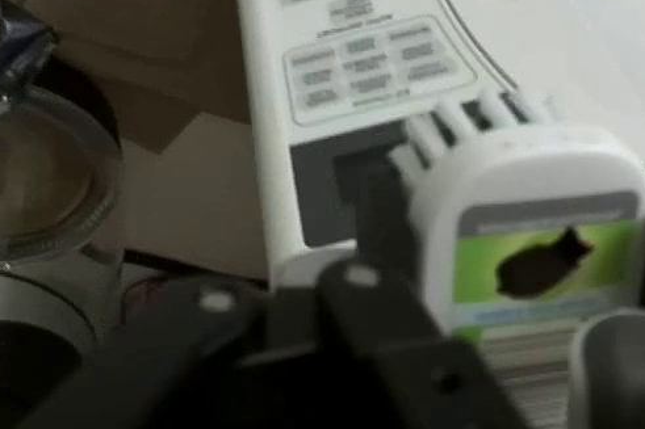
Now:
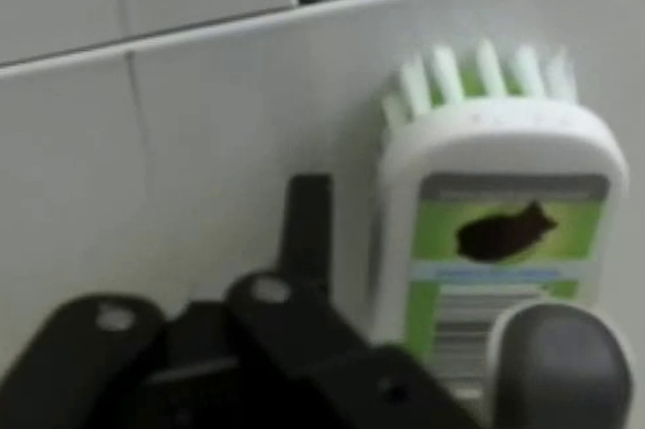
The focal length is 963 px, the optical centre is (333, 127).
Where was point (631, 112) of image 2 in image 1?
out of view
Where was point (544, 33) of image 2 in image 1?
out of view
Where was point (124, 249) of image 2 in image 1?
hidden
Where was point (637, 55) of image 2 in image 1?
out of view
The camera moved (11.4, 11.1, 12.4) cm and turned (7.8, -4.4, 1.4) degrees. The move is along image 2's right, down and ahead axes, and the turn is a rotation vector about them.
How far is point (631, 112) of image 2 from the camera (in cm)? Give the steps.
Same point in image 1: out of view, so can't triangulate
Depth ~ 17.5 cm
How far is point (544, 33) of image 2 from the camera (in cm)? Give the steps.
Same point in image 1: out of view, so can't triangulate
Depth ~ 16.4 cm
